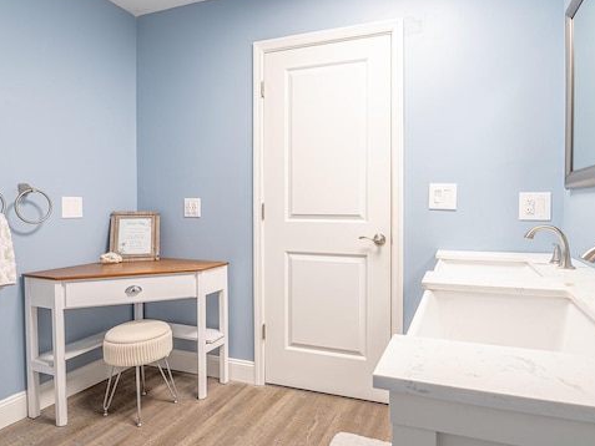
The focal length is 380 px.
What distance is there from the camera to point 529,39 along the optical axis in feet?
5.85

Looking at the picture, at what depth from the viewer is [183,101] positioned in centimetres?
255

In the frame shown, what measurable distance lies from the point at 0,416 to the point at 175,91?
80.0 inches

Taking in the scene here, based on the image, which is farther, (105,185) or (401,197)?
(105,185)

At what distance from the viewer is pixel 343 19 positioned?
2.12 metres

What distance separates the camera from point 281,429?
185 cm

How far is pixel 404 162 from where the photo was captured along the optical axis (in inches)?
78.9

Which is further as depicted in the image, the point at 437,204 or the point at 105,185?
the point at 105,185

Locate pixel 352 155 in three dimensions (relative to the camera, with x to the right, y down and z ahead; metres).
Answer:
(0.31, -0.38, 2.10)

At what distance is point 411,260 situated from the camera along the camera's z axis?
201cm

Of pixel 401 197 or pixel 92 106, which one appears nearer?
pixel 401 197

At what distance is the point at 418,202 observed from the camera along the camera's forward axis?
1986 millimetres

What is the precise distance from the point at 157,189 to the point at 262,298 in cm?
105

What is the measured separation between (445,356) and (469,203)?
1.45 meters

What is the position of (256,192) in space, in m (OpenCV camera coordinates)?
(-0.25, -0.19, 2.33)

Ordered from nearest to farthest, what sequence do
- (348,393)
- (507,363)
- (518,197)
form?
(507,363), (518,197), (348,393)

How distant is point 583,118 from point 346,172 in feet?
3.57

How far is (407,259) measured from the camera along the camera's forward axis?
201cm

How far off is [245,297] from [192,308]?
1.33ft

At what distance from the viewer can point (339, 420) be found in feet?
6.28

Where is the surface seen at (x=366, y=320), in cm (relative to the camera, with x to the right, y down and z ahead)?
(38, 54, 210)

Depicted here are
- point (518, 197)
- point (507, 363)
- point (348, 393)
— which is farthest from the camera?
point (348, 393)

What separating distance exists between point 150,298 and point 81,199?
2.55 ft
